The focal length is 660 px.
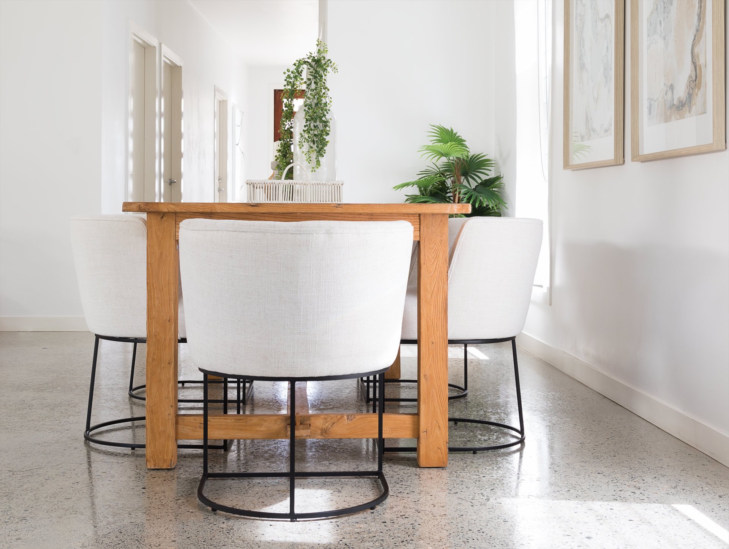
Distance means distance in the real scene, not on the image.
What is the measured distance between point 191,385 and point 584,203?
213cm

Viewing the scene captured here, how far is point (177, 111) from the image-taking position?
6648 millimetres

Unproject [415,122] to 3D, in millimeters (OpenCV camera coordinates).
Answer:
(379, -1135, 4961)

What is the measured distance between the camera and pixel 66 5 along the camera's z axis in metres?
4.65

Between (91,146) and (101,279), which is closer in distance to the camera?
(101,279)

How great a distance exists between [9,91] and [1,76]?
0.11m

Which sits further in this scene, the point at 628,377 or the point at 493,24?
the point at 493,24

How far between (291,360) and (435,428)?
0.71 metres

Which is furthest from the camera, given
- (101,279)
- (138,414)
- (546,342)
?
(546,342)

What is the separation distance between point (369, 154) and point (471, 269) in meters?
2.91

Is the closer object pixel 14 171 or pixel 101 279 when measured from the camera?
pixel 101 279

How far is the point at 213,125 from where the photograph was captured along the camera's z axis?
834 cm

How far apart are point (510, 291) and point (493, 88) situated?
311cm

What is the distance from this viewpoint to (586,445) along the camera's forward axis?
2.32 m

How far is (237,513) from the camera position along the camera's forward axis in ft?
5.57

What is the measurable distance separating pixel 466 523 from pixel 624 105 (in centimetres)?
200

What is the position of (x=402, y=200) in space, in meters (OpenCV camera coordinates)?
(0.29, -0.55, 5.00)

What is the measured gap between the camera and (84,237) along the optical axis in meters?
2.13

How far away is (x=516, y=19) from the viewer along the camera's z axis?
4.47 m

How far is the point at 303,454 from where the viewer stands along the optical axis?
2209 millimetres

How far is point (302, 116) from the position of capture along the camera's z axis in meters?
2.83

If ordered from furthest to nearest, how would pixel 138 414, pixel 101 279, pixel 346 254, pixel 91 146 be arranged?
1. pixel 91 146
2. pixel 138 414
3. pixel 101 279
4. pixel 346 254

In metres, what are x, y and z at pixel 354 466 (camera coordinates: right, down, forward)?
(-0.03, 0.61, 2.10)
